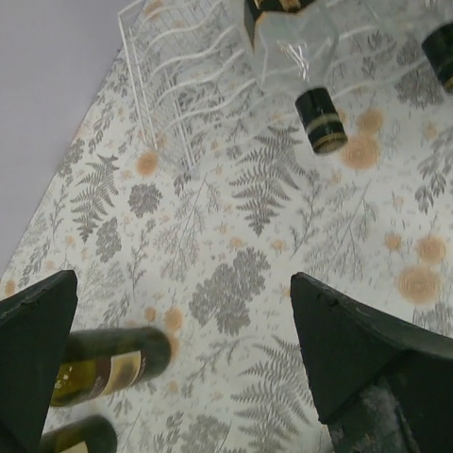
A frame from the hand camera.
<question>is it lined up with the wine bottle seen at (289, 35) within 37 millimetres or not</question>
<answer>No.</answer>
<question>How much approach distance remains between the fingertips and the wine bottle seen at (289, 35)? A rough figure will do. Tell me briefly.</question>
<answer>About 245 millimetres.</answer>
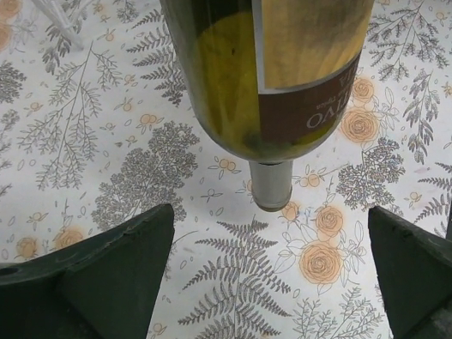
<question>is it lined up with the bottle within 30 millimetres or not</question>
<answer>No.</answer>
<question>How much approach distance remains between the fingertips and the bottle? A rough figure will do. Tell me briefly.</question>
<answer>About 6 millimetres.</answer>
